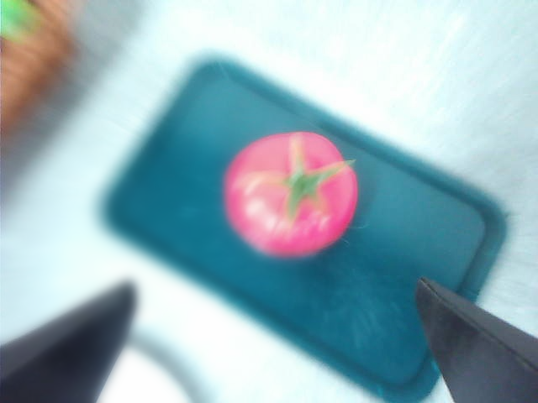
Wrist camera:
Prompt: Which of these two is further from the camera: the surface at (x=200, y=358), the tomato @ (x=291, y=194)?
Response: The surface at (x=200, y=358)

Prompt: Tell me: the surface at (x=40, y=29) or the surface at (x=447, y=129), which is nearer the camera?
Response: The surface at (x=40, y=29)

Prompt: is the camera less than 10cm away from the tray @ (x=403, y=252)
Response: No

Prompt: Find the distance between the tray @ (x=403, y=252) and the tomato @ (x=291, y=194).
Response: 10.6cm

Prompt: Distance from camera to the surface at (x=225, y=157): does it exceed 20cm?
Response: Yes

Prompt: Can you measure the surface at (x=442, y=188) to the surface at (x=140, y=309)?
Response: 23.0cm

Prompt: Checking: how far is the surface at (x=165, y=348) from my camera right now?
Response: 26.1cm

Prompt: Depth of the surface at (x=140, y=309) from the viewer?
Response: 26.7cm

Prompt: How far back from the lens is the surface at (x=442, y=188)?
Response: 27.1cm

